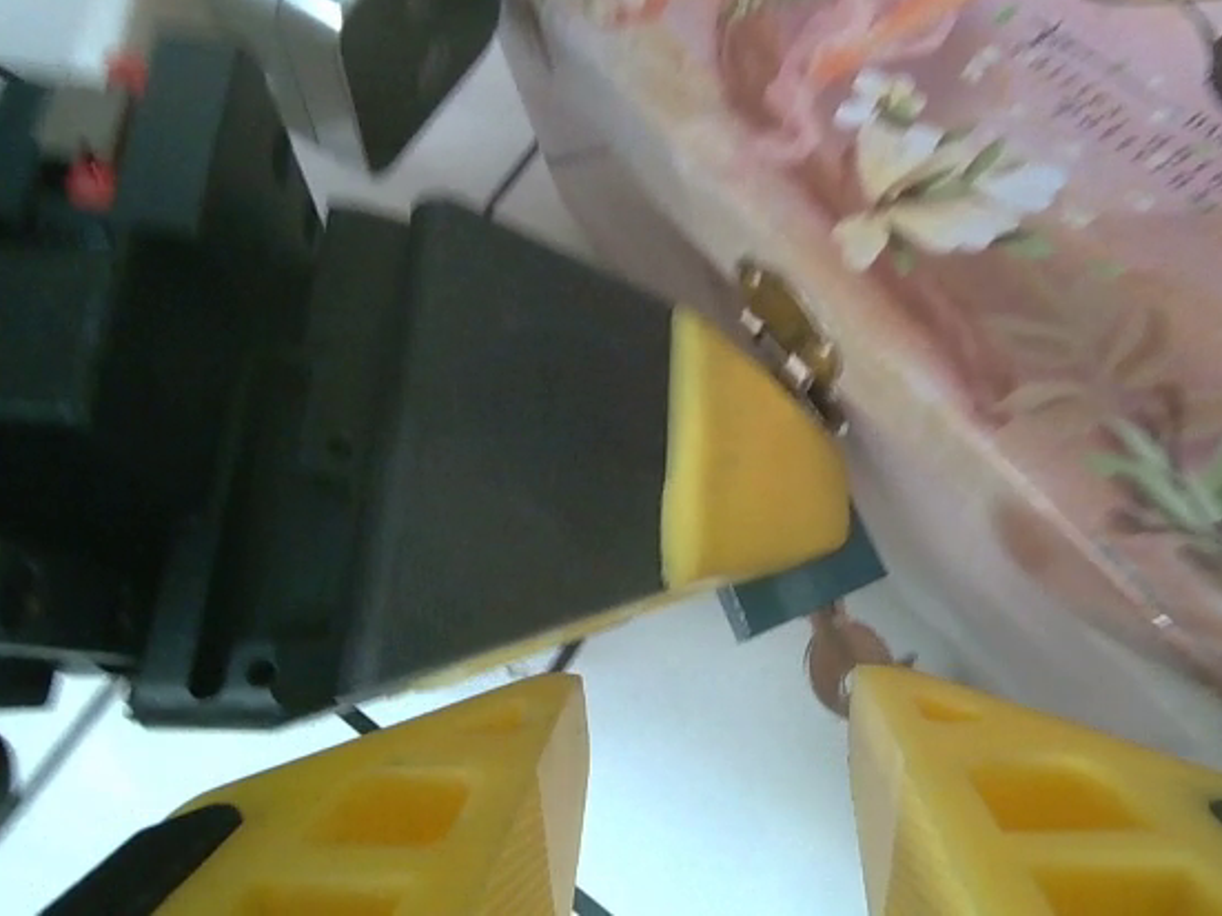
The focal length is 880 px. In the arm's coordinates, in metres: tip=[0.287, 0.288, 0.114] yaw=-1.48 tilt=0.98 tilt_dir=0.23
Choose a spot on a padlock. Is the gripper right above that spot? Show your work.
Padlock: at (799, 579)
Spot straight below the gripper: (812, 791)
Offset right in the picture: about 0.007 m
Offset up in the picture: about 0.022 m
Picture right, in the arm's axes = (cos(yaw), sin(yaw)) = (cos(-1.48), sin(-1.48)) = (0.091, -0.996)
Picture up, in the arm's axes = (-sin(yaw), cos(yaw)) = (0.996, 0.091)
Move = offset right * picture right + offset up * picture up = 0.007 * (0.091, -0.996) + 0.022 * (0.996, 0.091) = (0.023, -0.005) m
Target = tip + move = (0.287, 0.288) + (0.023, -0.005) = (0.310, 0.283) m
Distance to move = sqrt(0.023^2 + (-0.005)^2) = 0.024 m
Lined up (within 0.02 m)? 0.024 >= 0.02, so no
